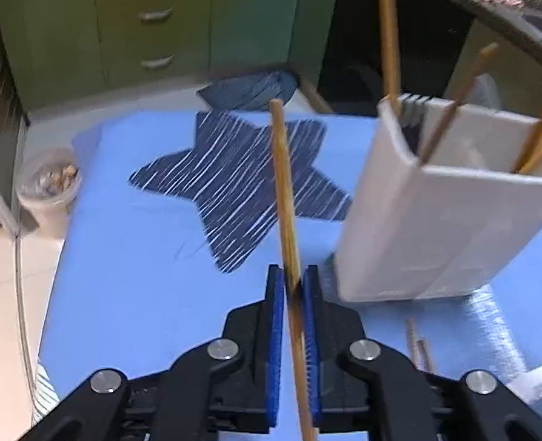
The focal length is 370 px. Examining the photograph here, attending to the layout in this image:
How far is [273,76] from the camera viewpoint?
1758mm

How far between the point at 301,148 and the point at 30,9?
1.293 meters

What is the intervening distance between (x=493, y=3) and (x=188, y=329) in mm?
997

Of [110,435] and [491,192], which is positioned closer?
[110,435]

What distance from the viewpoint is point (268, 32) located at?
155.4cm

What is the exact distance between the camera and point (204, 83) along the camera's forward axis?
5.444ft

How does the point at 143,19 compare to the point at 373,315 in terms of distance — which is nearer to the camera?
the point at 373,315

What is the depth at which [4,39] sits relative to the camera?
1031 millimetres

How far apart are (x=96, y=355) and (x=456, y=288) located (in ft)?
0.952

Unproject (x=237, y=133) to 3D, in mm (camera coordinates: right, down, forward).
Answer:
(-38, -97, 407)

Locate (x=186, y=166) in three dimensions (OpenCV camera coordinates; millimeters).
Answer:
(-86, -54, 369)

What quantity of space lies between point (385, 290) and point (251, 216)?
13.5 cm

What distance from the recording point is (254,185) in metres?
0.360

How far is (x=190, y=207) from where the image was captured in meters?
0.339

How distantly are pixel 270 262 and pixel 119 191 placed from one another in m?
0.162

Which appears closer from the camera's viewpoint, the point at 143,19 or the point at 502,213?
the point at 502,213

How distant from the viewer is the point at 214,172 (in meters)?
0.369

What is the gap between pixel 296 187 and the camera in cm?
36.5

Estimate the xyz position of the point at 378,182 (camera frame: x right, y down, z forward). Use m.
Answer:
(0.061, -0.021, 0.205)

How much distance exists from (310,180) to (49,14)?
1.314 metres

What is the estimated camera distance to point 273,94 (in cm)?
167.7

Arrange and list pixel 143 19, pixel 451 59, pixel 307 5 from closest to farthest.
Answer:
pixel 451 59
pixel 143 19
pixel 307 5

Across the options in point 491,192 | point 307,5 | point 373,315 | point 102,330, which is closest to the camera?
point 491,192
